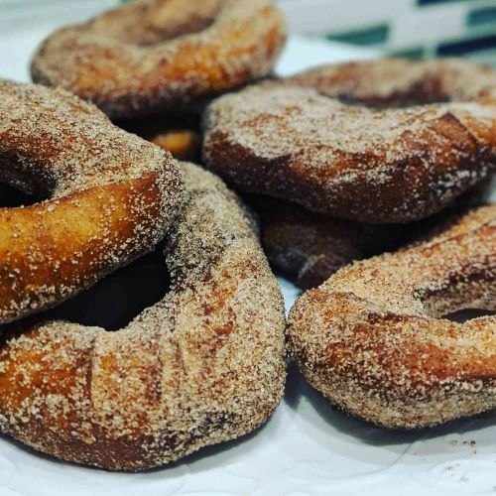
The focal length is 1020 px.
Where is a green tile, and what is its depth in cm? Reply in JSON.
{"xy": [363, 36], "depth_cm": 73.0}
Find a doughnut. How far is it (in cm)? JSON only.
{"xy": [316, 241], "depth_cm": 38.4}
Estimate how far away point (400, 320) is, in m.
0.318
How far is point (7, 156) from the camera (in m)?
0.337
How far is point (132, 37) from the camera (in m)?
0.481
